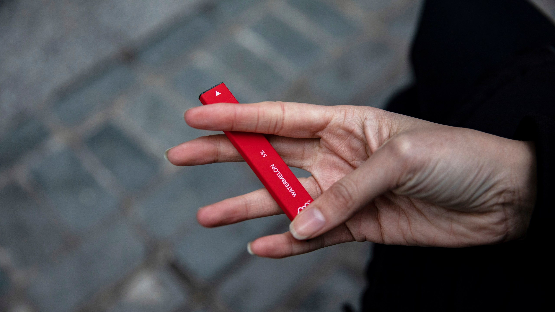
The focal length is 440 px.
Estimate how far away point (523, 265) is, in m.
0.192
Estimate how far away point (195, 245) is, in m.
0.325
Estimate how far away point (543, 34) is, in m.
0.250
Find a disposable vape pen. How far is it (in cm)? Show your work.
Location: (263, 160)
Endpoints: (208, 89), (301, 210)
Size in pixels = √((301 − 208)² + (210 − 89)²) = 153 px
True size ≈ 7.6 cm
Distance = focal length × true size / size in pixels = 440 × 7.6 / 153 = 21.9 cm
